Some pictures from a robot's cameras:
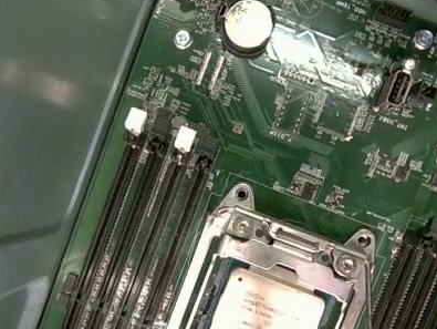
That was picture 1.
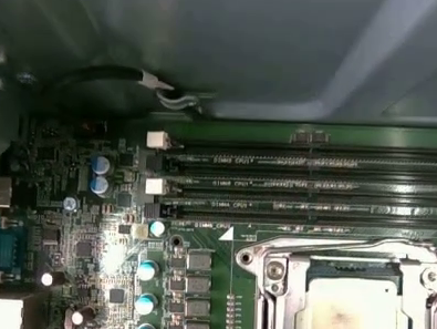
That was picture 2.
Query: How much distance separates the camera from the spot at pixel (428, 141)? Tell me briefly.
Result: Roughly 20.4 cm.
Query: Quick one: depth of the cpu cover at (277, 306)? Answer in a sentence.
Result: It's 18.9 cm away.
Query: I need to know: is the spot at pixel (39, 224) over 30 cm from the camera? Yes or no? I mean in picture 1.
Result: no
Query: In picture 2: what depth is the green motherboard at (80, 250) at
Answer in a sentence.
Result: It's roughly 19.8 cm from the lens.
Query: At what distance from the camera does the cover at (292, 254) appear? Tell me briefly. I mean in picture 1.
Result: 18.0 cm or so.
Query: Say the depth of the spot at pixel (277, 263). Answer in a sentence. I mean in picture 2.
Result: I'd say 19.1 cm.
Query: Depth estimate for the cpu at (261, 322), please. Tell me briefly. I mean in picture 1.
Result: Roughly 17.7 cm from the viewpoint.
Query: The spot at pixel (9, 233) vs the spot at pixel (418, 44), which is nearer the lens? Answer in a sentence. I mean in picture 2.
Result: That would be the spot at pixel (418, 44).
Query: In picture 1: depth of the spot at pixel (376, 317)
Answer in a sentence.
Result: It's 18.2 cm away.
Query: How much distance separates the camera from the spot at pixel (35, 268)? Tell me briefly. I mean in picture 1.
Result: Maybe 16.5 cm.
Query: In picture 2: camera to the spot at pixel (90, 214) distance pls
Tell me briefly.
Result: 20.1 cm from the camera.
